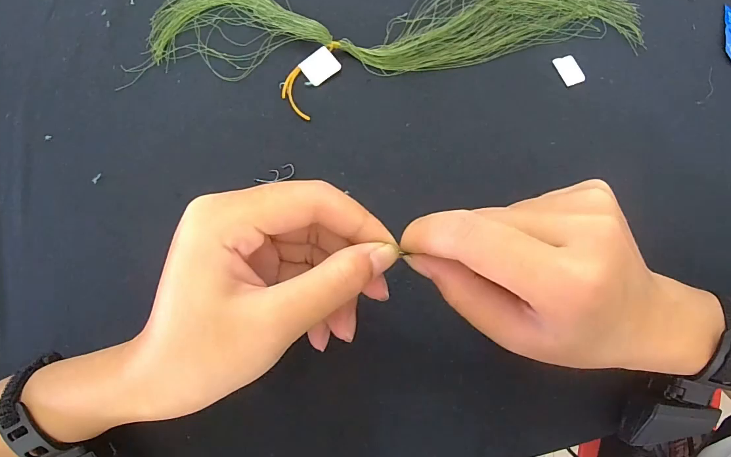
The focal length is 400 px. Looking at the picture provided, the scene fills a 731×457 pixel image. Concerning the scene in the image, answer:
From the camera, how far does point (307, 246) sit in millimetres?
160

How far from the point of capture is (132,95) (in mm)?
217

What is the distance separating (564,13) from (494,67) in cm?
8.2

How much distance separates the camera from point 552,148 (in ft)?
0.716

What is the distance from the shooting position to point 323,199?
0.139 m

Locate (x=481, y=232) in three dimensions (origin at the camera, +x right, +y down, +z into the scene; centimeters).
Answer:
(3.6, 0.2, 12.2)

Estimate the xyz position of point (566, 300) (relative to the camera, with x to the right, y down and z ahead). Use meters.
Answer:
(0.059, 0.023, 0.108)

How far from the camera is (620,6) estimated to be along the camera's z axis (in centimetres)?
23.6

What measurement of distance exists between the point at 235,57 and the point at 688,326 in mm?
289

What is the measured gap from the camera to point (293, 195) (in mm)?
133

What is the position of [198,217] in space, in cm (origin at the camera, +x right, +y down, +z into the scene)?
(-5.4, -0.2, 12.4)

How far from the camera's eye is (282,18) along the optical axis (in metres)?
0.224

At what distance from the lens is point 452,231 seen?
12.7 cm

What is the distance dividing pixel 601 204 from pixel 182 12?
0.273 m

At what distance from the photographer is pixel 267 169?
0.695 feet
